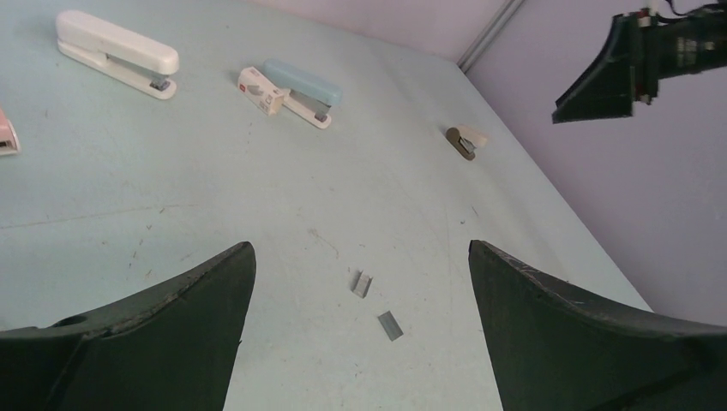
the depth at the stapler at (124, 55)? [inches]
13.5 inches.
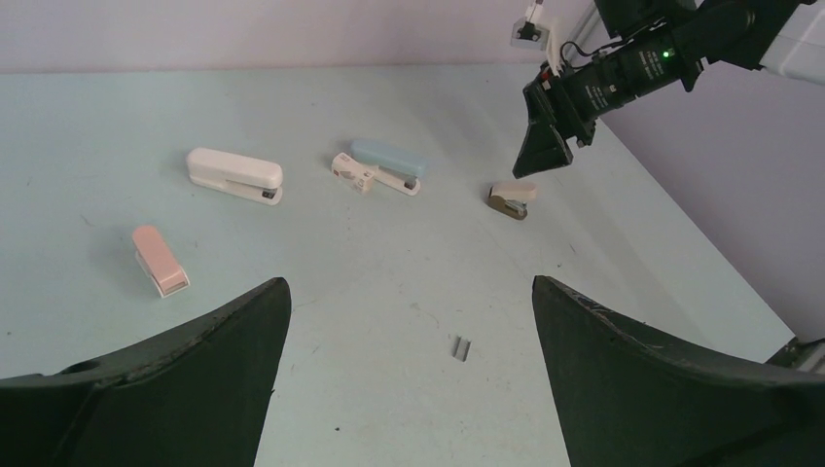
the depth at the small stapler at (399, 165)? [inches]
21.5 inches.
